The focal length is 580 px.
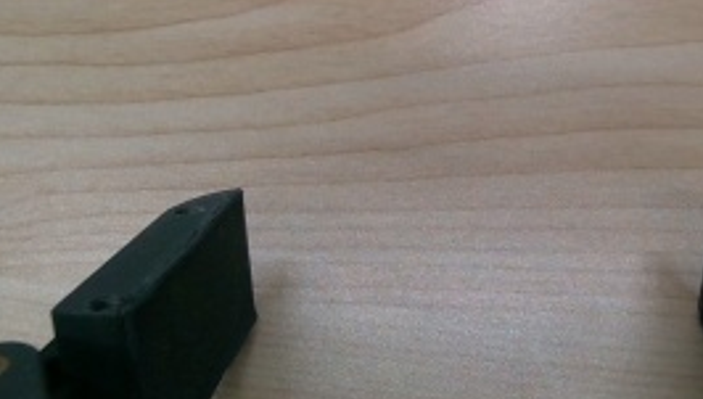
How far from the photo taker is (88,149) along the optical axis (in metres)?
0.128

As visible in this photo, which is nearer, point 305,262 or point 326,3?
point 305,262

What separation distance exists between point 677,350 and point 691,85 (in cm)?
5.9

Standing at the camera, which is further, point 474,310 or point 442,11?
point 442,11

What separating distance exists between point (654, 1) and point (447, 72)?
55mm

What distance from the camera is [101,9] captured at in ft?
0.484

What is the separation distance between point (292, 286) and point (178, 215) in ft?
0.102

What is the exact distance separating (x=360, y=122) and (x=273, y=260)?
0.034 meters

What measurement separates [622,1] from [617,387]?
0.298 feet

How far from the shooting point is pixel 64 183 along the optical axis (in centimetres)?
12.5

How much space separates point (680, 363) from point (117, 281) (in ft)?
0.287

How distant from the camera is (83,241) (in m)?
0.118

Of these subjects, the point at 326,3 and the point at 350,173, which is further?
the point at 326,3

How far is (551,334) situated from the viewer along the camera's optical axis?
9.7cm

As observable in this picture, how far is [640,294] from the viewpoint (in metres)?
0.098

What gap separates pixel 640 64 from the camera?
0.121 metres

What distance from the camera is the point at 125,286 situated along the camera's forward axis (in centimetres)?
6.7

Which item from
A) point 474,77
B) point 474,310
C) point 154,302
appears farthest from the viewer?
point 474,77

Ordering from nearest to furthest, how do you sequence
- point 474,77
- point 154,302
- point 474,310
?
point 154,302
point 474,310
point 474,77

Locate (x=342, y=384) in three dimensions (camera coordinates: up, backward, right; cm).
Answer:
(-3.1, -9.9, -0.1)

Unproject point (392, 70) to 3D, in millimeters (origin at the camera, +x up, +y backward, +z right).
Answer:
(29, -129, 10)

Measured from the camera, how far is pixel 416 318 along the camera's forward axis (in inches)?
4.02

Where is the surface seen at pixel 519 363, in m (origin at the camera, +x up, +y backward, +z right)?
(-0.028, -0.096, 0.029)
